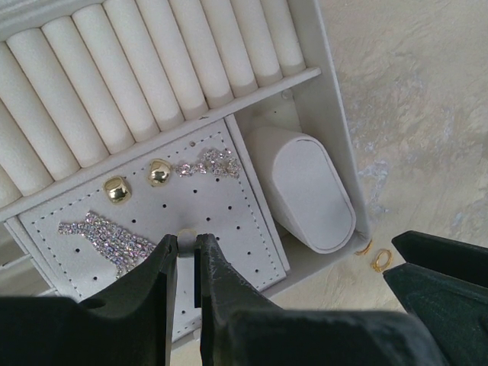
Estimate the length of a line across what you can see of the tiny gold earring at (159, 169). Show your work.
True size: about 1.2 cm
Endpoints: (156, 186), (162, 160)
Size in pixels = sqrt((162 - 156)^2 + (186 - 160)^2) = 27 px
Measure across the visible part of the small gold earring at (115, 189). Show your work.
True size: about 1.2 cm
Endpoints: (110, 179), (123, 202)
Size in pixels = sqrt((123 - 110)^2 + (202 - 179)^2) = 26 px
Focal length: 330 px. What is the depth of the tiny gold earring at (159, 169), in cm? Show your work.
Distance from the camera = focal length * true size / size in pixels = 330 * 1.2 / 27 = 14.7 cm
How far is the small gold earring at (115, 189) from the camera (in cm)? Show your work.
Distance from the camera = focal length * true size / size in pixels = 330 * 1.2 / 26 = 15.2 cm
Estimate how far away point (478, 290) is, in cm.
13.1
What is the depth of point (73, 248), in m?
0.149
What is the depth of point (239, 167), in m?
0.161
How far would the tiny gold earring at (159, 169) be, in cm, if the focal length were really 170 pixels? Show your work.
Distance from the camera = focal length * true size / size in pixels = 170 * 1.2 / 27 = 7.6 cm
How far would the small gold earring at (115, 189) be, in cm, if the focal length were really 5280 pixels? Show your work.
Distance from the camera = focal length * true size / size in pixels = 5280 * 1.2 / 26 = 243.7 cm
